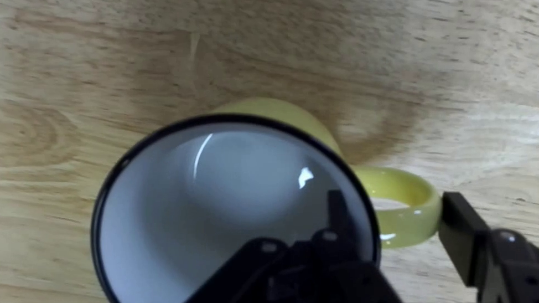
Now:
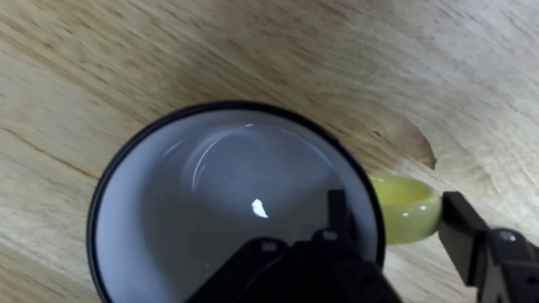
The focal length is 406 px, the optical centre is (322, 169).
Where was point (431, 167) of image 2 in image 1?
out of view
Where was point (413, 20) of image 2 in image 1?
[531, 89]
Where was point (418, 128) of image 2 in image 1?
out of view
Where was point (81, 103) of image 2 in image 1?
hidden
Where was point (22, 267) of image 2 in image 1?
out of view
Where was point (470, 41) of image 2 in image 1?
out of view
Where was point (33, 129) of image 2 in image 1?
hidden
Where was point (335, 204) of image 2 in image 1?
on the gripper
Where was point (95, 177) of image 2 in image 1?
out of view
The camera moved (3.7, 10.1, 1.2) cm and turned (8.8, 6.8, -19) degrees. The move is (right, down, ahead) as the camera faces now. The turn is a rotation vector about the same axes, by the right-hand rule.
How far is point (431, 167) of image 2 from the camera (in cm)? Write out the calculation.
Match in image 1: out of view, so can't triangulate
Depth by eye ≈ 22.3 cm
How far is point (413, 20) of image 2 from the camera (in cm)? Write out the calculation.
Match in image 1: (531, 89)
Lens distortion: small
With the camera's turn undone = (531, 89) rotated by (-8.8, -6.8, 19) degrees = (477, 214)
Shift in y = 214 - 20 = 194 px
Pixels from centre = 214 - 169 = 45 px
Depth = (focal length * move down - pixels from centre * move ahead) / shift = (406 * 10.1 - 45 * 1.2) / 194 = (4100.6 - 54) / 194 = 4046.6 / 194 = 20.9 cm
